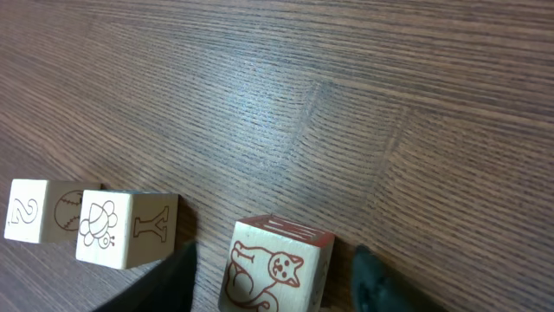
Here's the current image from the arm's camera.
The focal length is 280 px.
how far do I still have to push forward to be even with the bee-and-Y cube at <125, 227>
In meters, please. Answer: around 0.017 meters
how far left or right do the fingers have to go to be in line with the bee-and-Y cube at <125, 227>
In meters, please. Answer: 0.059 meters to the left
The red cat drawing at <277, 265>: nearer than 0.02 meters to the end effector's fingertips? Answer yes or no. Answer: yes
